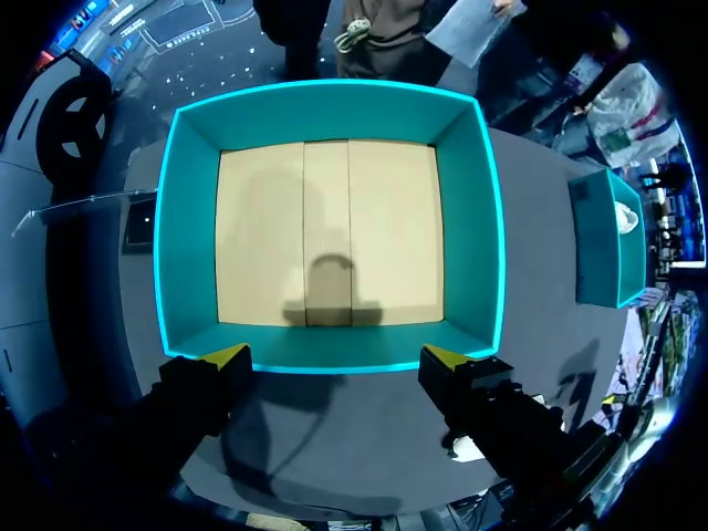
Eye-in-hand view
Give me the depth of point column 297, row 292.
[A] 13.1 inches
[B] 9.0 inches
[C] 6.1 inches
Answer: A
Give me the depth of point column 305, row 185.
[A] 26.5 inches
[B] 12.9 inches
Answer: B
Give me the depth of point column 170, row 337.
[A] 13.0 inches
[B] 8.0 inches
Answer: B
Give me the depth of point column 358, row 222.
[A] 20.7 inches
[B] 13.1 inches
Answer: B
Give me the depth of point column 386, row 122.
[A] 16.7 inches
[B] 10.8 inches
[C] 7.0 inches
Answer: B
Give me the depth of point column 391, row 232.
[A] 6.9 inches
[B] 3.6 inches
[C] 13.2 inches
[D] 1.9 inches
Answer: C
